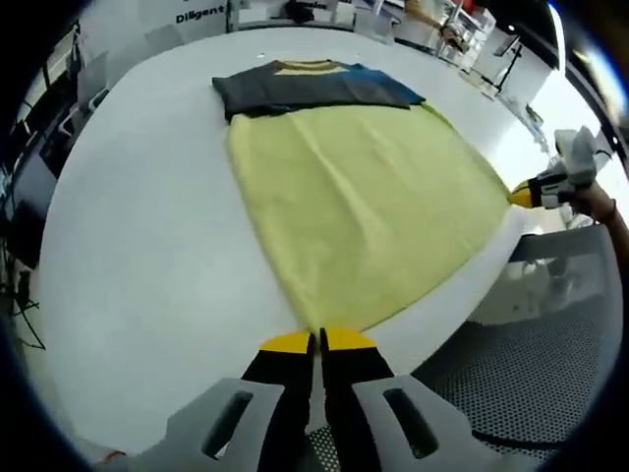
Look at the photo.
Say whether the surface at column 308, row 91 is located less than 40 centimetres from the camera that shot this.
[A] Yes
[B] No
[A]
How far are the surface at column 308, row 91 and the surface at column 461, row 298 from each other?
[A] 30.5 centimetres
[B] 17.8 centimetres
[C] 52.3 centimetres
[A]
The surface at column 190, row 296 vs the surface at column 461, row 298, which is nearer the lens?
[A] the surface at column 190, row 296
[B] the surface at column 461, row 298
[A]
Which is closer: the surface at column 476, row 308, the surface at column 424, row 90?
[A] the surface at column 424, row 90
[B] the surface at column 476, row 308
[B]
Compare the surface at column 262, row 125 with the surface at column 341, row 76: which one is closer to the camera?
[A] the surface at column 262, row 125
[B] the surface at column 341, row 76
[A]
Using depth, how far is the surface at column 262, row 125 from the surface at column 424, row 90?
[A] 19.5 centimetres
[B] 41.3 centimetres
[B]
